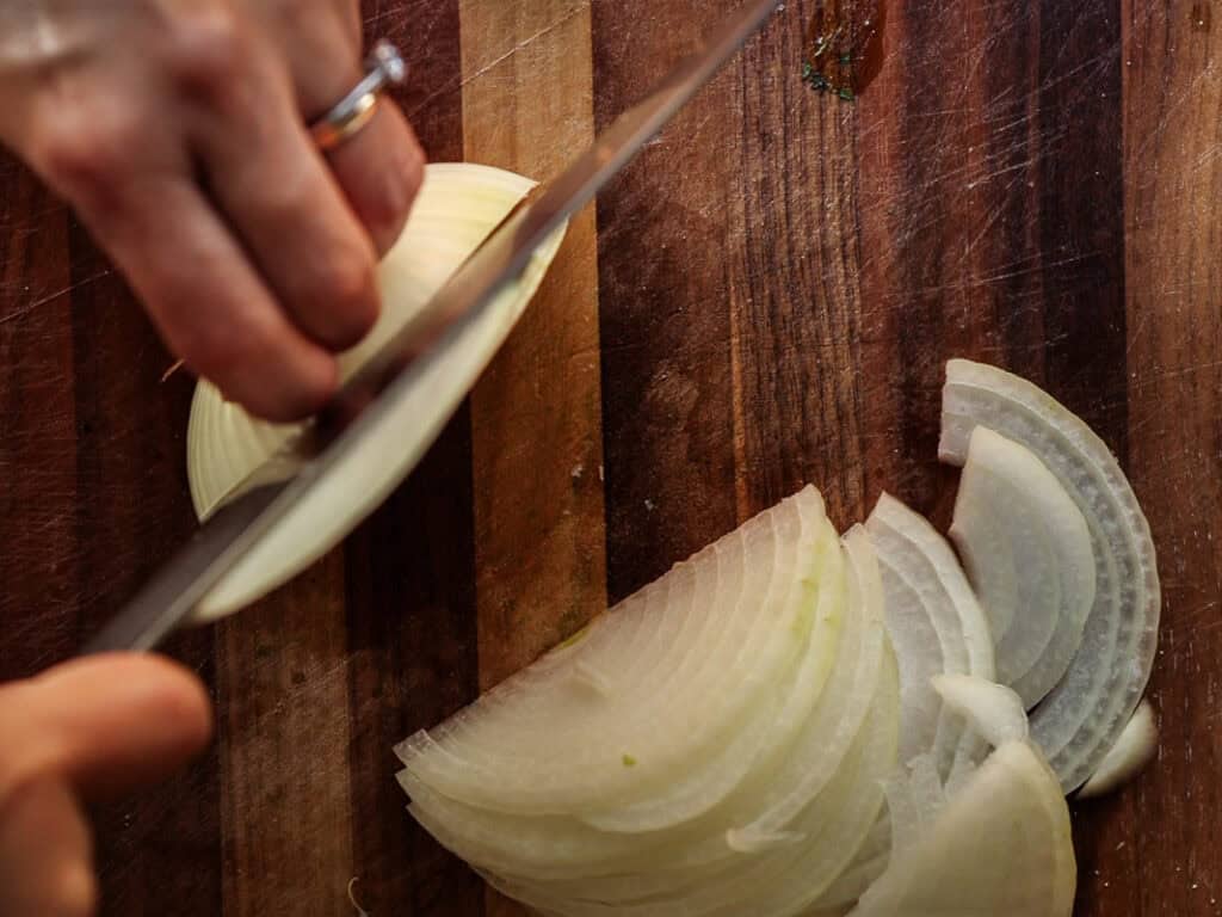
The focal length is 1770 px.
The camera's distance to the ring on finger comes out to 11 in.
